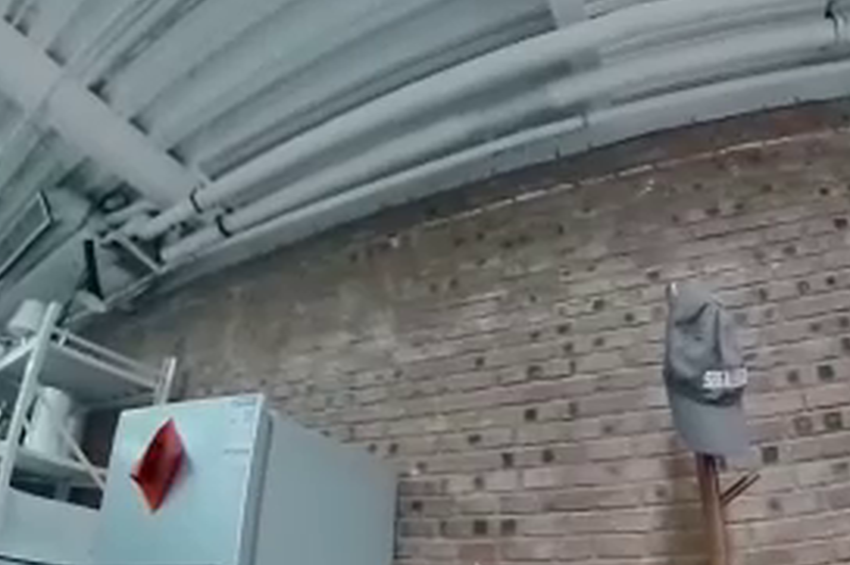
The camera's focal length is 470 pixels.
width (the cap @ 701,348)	12.6 cm.
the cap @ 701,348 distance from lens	68.5 cm.
